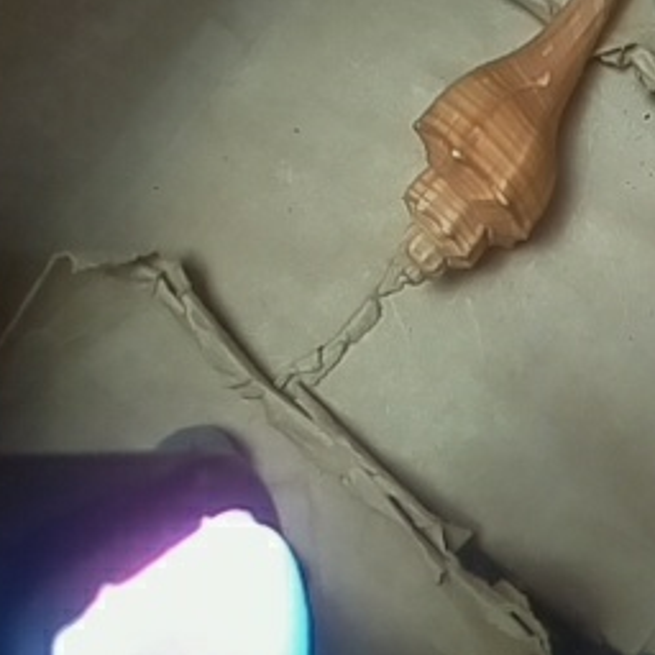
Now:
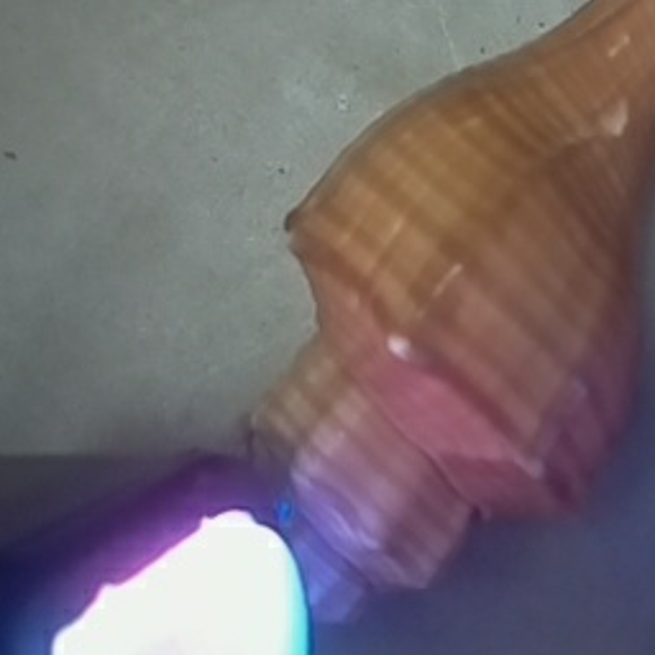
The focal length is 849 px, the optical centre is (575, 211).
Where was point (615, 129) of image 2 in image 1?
[543, 83]
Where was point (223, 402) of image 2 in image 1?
[399, 226]
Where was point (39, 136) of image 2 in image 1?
[308, 121]
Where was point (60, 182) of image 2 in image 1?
[320, 140]
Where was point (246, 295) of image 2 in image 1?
[405, 180]
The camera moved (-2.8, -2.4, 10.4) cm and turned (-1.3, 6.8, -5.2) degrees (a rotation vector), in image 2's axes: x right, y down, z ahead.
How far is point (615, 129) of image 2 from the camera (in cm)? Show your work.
Match in image 1: (543, 83)
Lens distortion: small
Corrected for the turn = (543, 83) rotated by (1.3, -6.8, 5.2) degrees = (454, 55)
Parallax in x = 454 − 615 = -161 px
Pixels from centre = 454 − 575 = -121 px
Depth = (focal length × move right − pixels from centre × move ahead) / parallax = (849 × (-2.8) − (-121) × 10.4) / (-161) = (-2377.2 − (-1258.4)) / (-161) = -1118.8 / (-161) = 6.9 cm
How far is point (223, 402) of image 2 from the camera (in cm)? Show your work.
Match in image 1: (399, 226)
Lens distortion: small
Corrected for the turn = (399, 226) rotated by (1.3, -6.8, 5.2) degrees = (291, 186)
Parallax in y = 186 − 402 = -216 px
Pixels from centre = 186 − 211 = -25 px
Depth = (focal length × move down − pixels from centre × move ahead) / parallax = (849 × (-2.4) − (-25) × 10.4) / (-216) = (-2037.6 − (-260)) / (-216) = -1777.6 / (-216) = 8.2 cm
